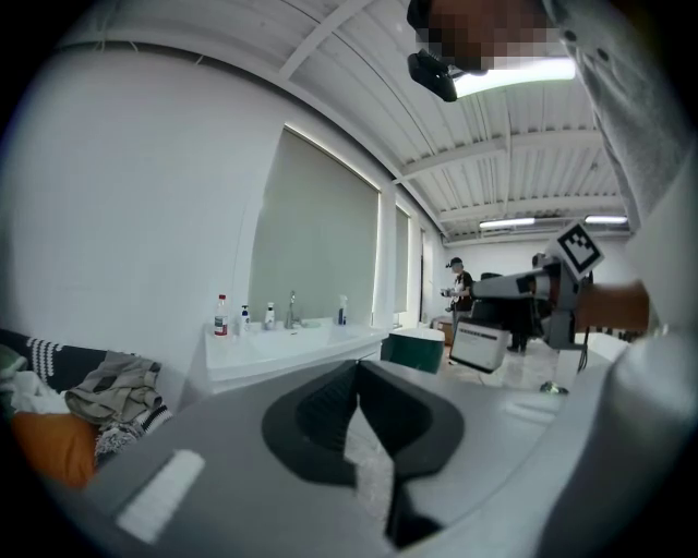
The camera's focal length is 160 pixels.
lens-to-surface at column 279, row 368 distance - 0.6 m
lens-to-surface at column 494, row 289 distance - 0.2 m
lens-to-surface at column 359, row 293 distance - 1.9 m
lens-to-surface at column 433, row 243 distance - 3.6 m
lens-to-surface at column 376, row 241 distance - 2.2 m
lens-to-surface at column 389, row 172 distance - 2.2 m
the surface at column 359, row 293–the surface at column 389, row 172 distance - 1.9 m
